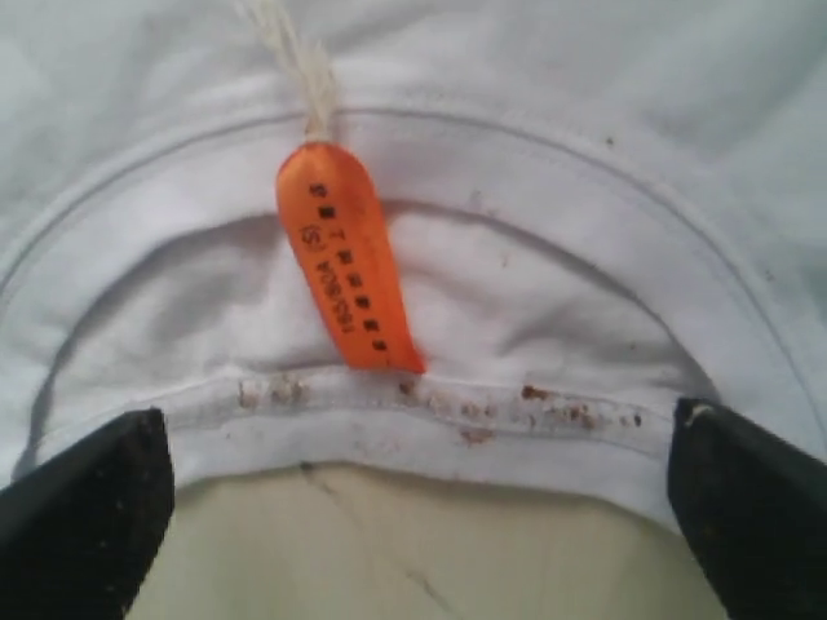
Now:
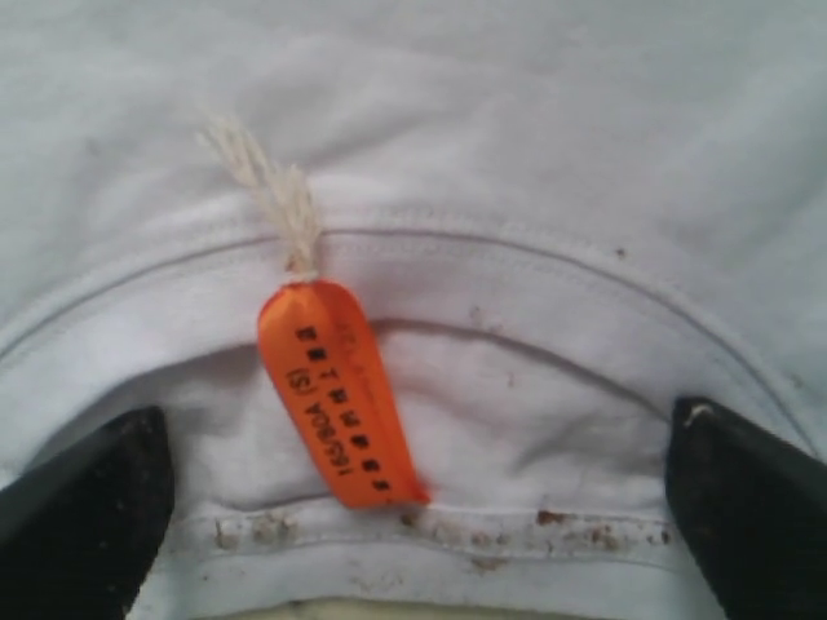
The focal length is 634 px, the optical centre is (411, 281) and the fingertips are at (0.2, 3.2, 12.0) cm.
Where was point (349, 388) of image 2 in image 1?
[355, 251]
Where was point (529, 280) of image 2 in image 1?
[525, 166]
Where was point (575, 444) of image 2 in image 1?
[562, 329]
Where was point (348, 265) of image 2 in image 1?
[363, 144]
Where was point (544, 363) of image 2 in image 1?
[536, 248]
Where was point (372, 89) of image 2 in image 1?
out of view
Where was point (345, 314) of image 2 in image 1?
[356, 183]
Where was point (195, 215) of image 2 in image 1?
[233, 90]
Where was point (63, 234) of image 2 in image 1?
[120, 106]
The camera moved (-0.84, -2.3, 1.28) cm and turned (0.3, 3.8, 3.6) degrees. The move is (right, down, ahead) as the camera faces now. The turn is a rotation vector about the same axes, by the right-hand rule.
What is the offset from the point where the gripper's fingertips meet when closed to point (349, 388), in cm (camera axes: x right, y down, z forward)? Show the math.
Same point in image 1: (355, 251)
Lens distortion: small
Corrected for the turn = (355, 251) rotated by (-0.3, -3.8, -3.6) degrees = (311, 259)
Shift in y = 259 - 388 = -129 px
Pixels from centre = 259 - 281 = -22 px
Depth = (focal length × move down - pixels from centre × move ahead) / shift = (634 × (-2.3) - (-22) × 1.28) / (-129) = (-1458.2 - (-28.16)) / (-129) = -1430.04 / (-129) = 11.1 cm
Right of the camera = (x - centre x) × depth / focal length = (349 - 411) × 11.1 / 634 = -1.1 cm
Down from the camera = (y - centre y) × depth / focal length = (388 - 281) × 11.1 / 634 = 1.9 cm
Offset = (right, down, depth) - fingertips = (-1.1, 1.9, 11.1) - (0.2, 3.2, 12.0) = (-1.3, -1.3, -0.9) cm
Between the fingers? maybe
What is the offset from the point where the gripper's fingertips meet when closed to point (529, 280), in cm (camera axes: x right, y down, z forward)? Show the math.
Same point in image 1: (525, 166)
Lens distortion: small
Corrected for the turn = (525, 166) rotated by (-0.3, -3.8, -3.6) degrees = (475, 165)
Shift in y = 165 - 280 = -115 px
Pixels from centre = 165 - 281 = -116 px
Depth = (focal length × move down - pixels from centre × move ahead) / shift = (634 × (-2.3) - (-116) × 1.28) / (-115) = (-1458.2 - (-148.48)) / (-115) = -1309.72 / (-115) = 11.4 cm
Right of the camera = (x - centre x) × depth / focal length = (529 - 411) × 11.4 / 634 = 2.1 cm
Down from the camera = (y - centre y) × depth / focal length = (280 - 281) × 11.4 / 634 = 0.0 cm
Offset = (right, down, depth) - fingertips = (2.1, 0.0, 11.4) - (0.2, 3.2, 12.0) = (1.9, -3.2, -0.6) cm
Between the fingers? no
